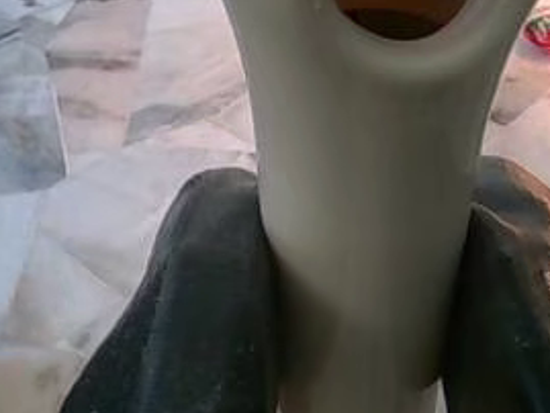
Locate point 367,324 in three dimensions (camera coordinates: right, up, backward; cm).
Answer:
(0.9, -1.2, -8.3)

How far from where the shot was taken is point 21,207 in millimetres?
1347

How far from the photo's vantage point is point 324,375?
0.286 feet

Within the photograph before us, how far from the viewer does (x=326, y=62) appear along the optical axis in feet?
0.209

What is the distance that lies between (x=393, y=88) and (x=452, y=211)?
0.058ft

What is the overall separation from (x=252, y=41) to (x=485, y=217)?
3.4 centimetres

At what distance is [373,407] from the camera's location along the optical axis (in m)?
0.093

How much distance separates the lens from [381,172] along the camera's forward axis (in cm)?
7.0

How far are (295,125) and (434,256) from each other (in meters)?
0.021

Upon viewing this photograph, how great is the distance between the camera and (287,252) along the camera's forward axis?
0.262ft

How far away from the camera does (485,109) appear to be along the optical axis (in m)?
0.073

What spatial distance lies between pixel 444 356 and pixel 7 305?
3.818ft

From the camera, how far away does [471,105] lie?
0.231 ft

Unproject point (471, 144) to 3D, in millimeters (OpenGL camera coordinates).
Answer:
(18, 6, -74)

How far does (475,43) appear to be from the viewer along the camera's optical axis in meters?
0.066

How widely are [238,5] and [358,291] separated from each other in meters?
0.030

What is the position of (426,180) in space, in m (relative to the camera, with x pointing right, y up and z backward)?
(0.013, 0.002, -0.073)
